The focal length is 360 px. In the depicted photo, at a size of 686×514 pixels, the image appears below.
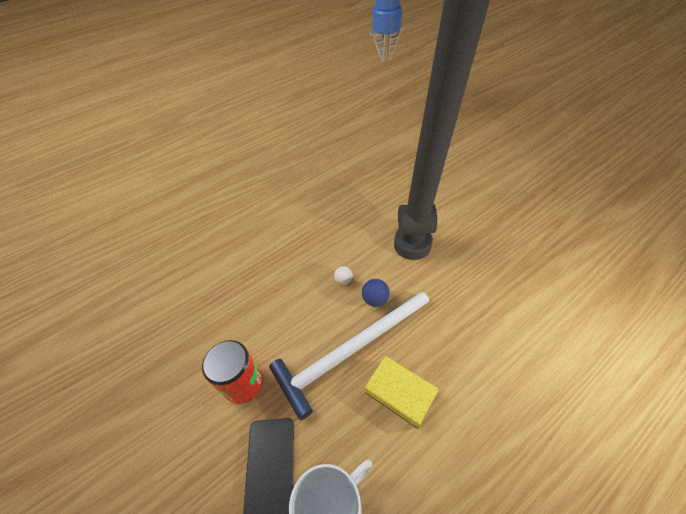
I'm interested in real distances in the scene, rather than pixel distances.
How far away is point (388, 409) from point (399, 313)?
0.18m

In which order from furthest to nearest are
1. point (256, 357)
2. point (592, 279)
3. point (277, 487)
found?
point (592, 279) → point (256, 357) → point (277, 487)

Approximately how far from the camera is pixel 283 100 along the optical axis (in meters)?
1.25

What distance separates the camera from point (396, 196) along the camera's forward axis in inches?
36.73

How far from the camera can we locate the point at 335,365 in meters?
0.65

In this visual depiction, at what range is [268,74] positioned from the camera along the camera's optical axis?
4.525 ft

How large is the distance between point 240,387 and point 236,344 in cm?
6.8

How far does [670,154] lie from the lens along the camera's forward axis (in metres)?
0.98

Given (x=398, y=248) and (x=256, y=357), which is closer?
(x=256, y=357)

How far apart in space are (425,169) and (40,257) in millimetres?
920

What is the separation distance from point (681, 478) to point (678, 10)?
6.527ft

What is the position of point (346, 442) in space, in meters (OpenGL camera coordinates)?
(0.005, -0.305, -0.586)

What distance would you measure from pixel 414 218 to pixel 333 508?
513mm

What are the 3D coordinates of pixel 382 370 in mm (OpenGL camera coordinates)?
(68, -199, -624)

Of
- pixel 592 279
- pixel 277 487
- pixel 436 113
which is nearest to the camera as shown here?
pixel 436 113

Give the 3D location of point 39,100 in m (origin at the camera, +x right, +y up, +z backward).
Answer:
(-1.134, 0.585, -1.336)

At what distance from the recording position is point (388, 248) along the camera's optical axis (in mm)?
830

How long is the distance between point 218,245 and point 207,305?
0.17 m

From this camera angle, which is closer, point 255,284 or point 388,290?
point 388,290

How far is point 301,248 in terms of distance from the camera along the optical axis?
842mm

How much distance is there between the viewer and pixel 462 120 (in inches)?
44.47

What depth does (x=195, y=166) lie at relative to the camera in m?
1.05
